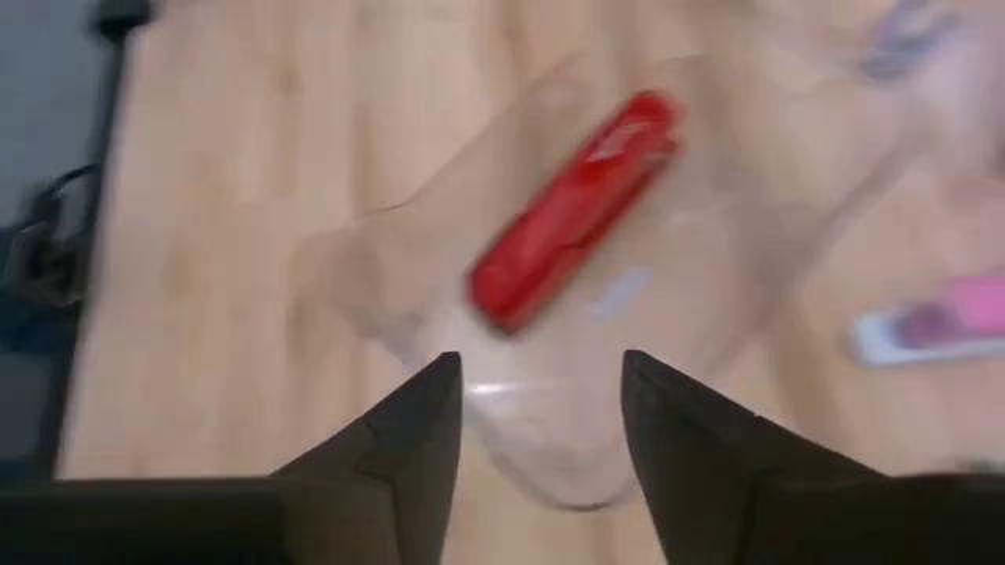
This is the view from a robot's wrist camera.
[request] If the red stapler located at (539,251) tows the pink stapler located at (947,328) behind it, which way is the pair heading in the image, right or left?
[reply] left
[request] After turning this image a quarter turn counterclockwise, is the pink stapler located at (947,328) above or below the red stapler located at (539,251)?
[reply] above
